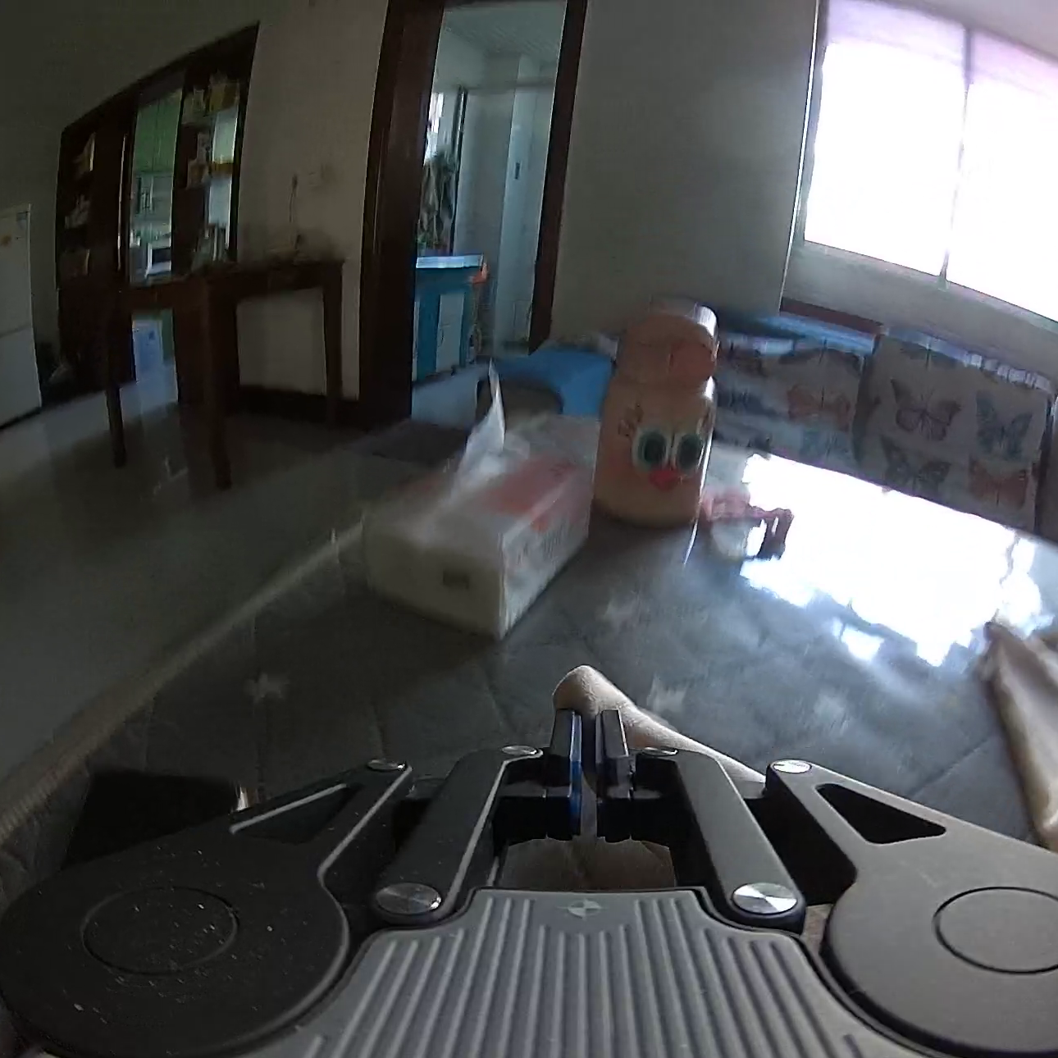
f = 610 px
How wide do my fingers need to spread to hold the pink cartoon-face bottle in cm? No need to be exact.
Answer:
8 cm.
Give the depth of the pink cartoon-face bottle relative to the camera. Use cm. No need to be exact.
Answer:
41 cm.
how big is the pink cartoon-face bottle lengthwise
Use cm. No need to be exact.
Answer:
16 cm.
